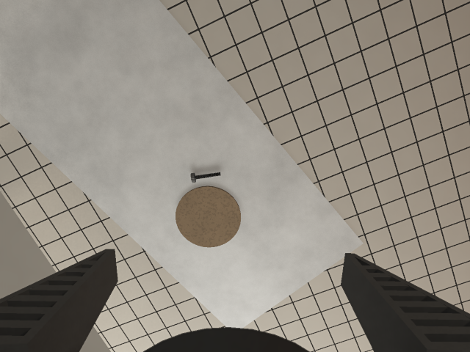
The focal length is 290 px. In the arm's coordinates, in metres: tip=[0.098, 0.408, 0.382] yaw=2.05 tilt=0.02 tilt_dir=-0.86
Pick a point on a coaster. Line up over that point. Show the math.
Coaster: pixel (208, 216)
Going straight down, the gripper lands at: (236, 151)
Error right in the image ≈ -0.041 m
Error up in the image ≈ -0.100 m
Image right, in the arm's axes = (cos(yaw), sin(yaw)) = (cos(2.05), sin(2.05)) = (-0.461, 0.887)
Image up, in the arm's axes = (-sin(yaw), cos(yaw)) = (-0.887, -0.461)
Move = error right × image right + error up × image up = -0.041 × (-0.461, 0.887) + (-0.100) × (-0.887, -0.461) = (0.108, 0.010) m
Goal = tip + move = (0.098, 0.408) + (0.108, 0.010) = (0.206, 0.418) m
Distance to move = √(0.108² + 0.010²) = 0.108 m
Lined up already (within 0.02 m)? 0.108 ≥ 0.02, so no
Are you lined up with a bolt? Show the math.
Bolt: pixel (203, 176)
Going straight down, the gripper lands at: (236, 151)
Error right in the image ≈ -0.046 m
Error up in the image ≈ -0.035 m
Image right, in the arm's axes = (cos(yaw), sin(yaw)) = (cos(2.05), sin(2.05)) = (-0.461, 0.887)
Image up, in the arm's axes = (-sin(yaw), cos(yaw)) = (-0.887, -0.461)
Move = error right × image right + error up × image up = -0.046 × (-0.461, 0.887) + (-0.035) × (-0.887, -0.461) = (0.052, -0.025) m
Goal = tip + move = (0.098, 0.408) + (0.052, -0.025) = (0.150, 0.383) m
Distance to move = √(0.052² + (-0.025)²) = 0.058 m
Lined up (within 0.02 m)? 0.058 ≥ 0.02, so no
